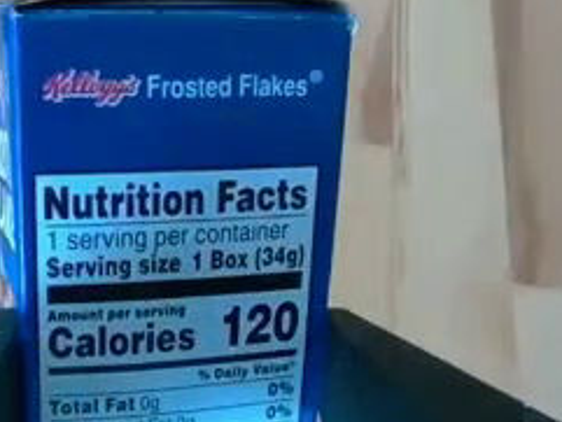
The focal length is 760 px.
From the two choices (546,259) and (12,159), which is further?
(546,259)

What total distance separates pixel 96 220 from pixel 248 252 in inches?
0.79

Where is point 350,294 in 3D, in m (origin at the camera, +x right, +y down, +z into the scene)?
(0.024, 0.032, 0.296)

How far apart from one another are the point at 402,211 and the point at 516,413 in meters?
0.239

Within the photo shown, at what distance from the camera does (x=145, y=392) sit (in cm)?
9.7

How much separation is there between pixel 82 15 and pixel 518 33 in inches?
12.64

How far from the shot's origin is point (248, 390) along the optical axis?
10.2cm

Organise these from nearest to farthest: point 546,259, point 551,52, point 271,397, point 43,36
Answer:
point 43,36, point 271,397, point 546,259, point 551,52

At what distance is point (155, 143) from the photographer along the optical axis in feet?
0.296

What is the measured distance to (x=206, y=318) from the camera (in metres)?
0.098

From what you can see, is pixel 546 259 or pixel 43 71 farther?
pixel 546 259

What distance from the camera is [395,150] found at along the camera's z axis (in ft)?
1.091

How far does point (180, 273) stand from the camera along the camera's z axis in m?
0.095

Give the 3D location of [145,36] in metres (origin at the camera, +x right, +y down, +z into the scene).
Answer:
(-0.016, -0.020, 0.087)

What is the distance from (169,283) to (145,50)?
0.095ft

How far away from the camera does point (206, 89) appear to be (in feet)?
0.299

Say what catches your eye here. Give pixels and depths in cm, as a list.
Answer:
- box [166,292]: 9.5 cm

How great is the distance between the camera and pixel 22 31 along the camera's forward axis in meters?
0.082
